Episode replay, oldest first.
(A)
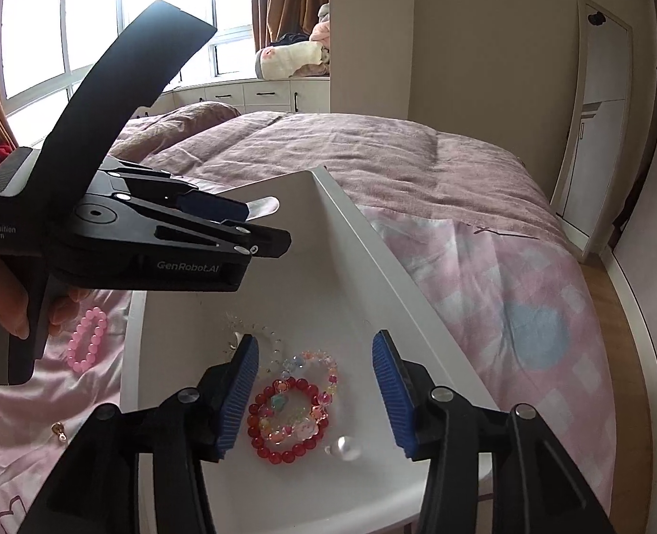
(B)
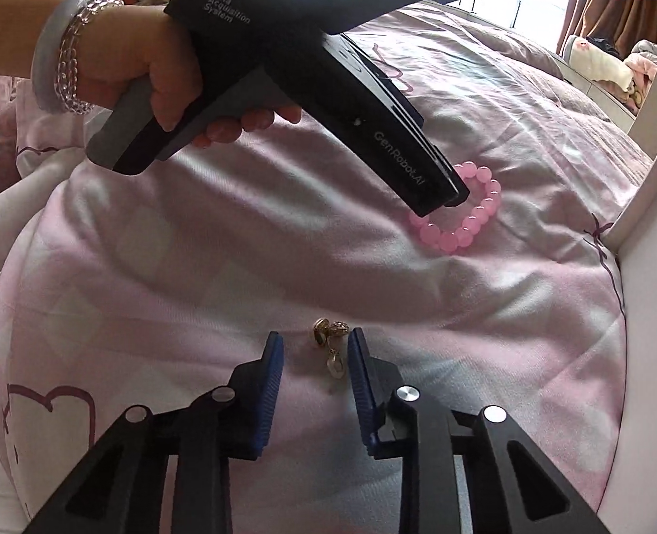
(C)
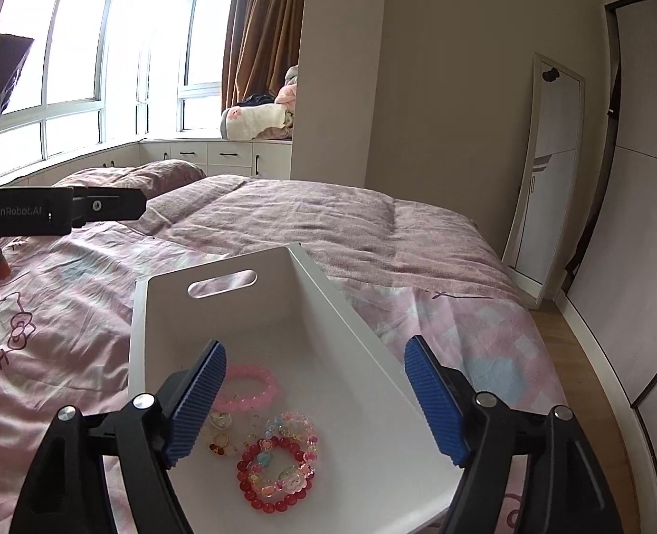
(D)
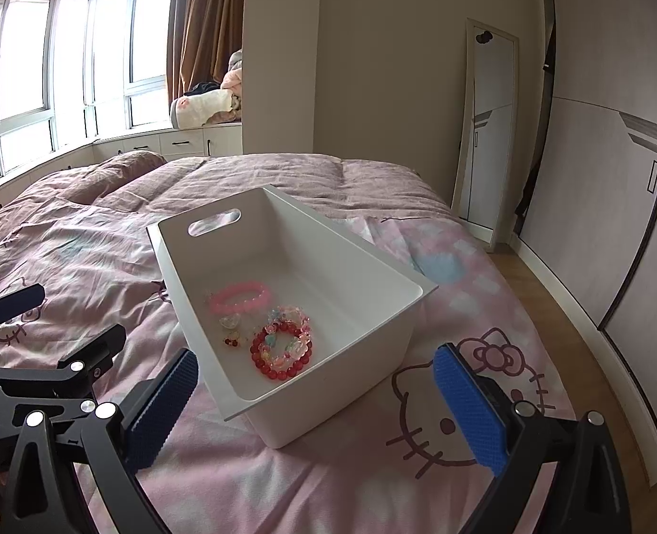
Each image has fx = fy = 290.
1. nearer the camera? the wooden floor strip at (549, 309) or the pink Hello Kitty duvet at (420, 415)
pink Hello Kitty duvet
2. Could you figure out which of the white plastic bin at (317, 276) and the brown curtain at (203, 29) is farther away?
brown curtain
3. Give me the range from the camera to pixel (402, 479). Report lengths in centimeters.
17.0
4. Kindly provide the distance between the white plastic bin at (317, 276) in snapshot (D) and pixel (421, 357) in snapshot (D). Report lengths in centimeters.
15.7
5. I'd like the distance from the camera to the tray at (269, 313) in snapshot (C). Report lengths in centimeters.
34.7
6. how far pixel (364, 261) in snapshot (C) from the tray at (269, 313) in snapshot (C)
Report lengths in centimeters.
21.4
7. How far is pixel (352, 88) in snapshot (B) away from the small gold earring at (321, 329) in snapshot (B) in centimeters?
9.6
